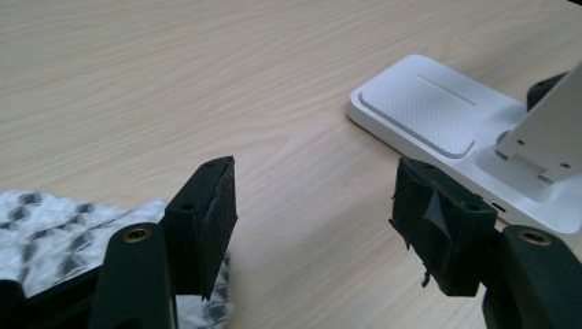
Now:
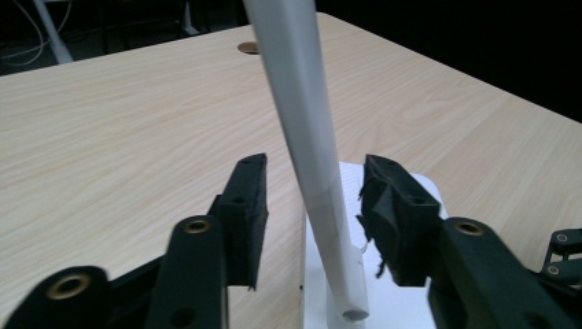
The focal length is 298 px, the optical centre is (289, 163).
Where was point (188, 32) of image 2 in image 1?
out of view
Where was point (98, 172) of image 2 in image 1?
[181, 58]
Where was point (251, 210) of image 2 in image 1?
on the gripper
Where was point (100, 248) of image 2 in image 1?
[191, 114]
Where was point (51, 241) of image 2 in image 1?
[150, 106]
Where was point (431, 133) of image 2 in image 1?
[505, 48]
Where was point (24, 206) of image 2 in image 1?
[124, 79]
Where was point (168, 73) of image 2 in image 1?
out of view
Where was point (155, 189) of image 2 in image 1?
[233, 75]
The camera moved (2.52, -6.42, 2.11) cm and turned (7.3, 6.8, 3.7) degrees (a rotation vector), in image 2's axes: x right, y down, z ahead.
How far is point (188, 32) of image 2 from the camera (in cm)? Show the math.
Same point in image 1: out of view, so can't triangulate
Estimated depth ≈ 166.1 cm
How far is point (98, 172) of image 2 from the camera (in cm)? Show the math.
Same point in image 1: (181, 58)
Lens distortion: small
Corrected for the turn = (181, 58) rotated by (-7.3, -6.8, -3.7) degrees = (138, 103)
Shift in y = 103 − 172 = -69 px
Pixels from centre = 103 − 163 = -60 px
Depth = (focal length × move down − pixels from centre × move ahead) ÷ shift = (298 × (-6.42) − (-60) × 2.11) ÷ (-69) = (-1913.16 − (-126.6)) ÷ (-69) = -1786.56 ÷ (-69) = 25.9 cm
